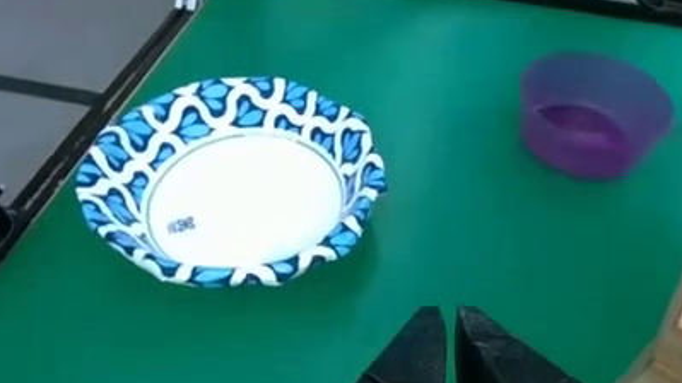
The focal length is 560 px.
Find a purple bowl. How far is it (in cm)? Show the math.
Pixel: (593, 101)
Opposite edges: (523, 116), (672, 116)
Span in pixels = 672 − 523 = 149 px
Real span ≈ 12.3 cm
Depth = focal length × real span ÷ span in pixels = 560 × 12.3 ÷ 149 = 46.2 cm
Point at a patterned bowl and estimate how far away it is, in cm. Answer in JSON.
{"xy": [233, 182], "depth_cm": 38.7}
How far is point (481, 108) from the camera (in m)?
0.479
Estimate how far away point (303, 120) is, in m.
0.400
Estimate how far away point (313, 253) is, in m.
0.302
